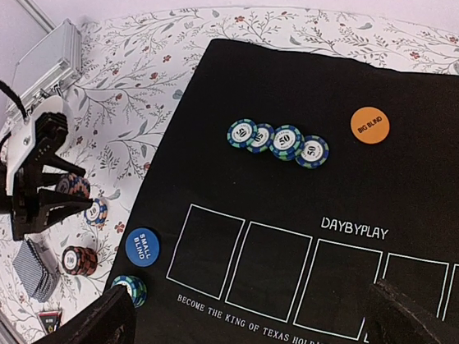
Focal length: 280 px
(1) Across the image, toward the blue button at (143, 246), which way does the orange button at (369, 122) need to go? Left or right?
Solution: left
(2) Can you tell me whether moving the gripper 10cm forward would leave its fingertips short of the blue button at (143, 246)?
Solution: yes
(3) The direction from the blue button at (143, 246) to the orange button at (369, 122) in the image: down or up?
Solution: up
